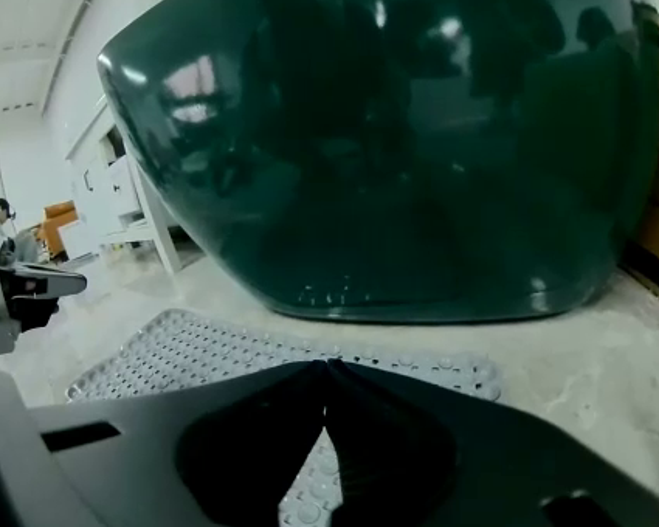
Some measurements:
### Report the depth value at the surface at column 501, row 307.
Roughly 31.5 centimetres

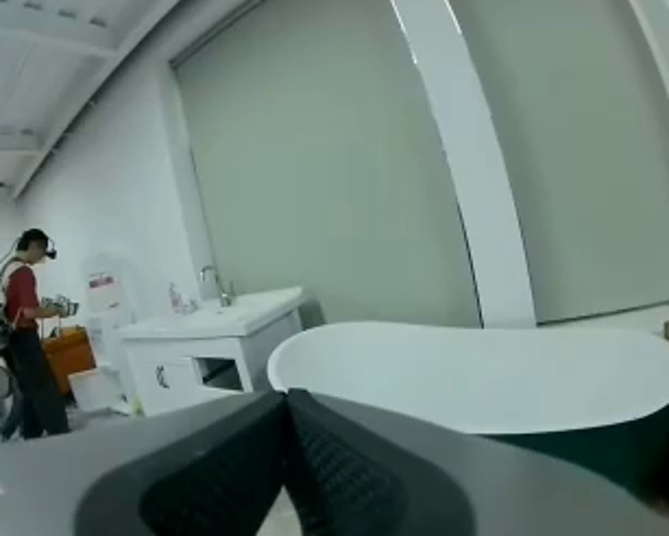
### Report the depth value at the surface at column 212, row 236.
Roughly 202.5 centimetres

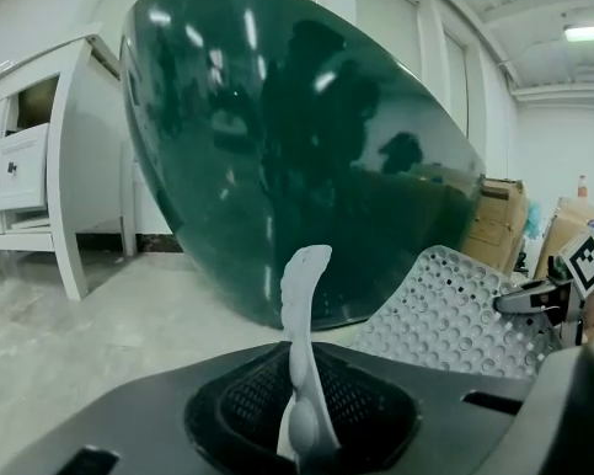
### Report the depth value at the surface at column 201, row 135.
Roughly 20.6 centimetres

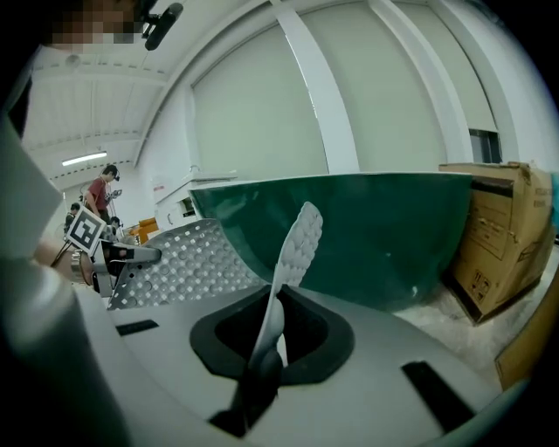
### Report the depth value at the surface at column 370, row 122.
Roughly 73.0 centimetres

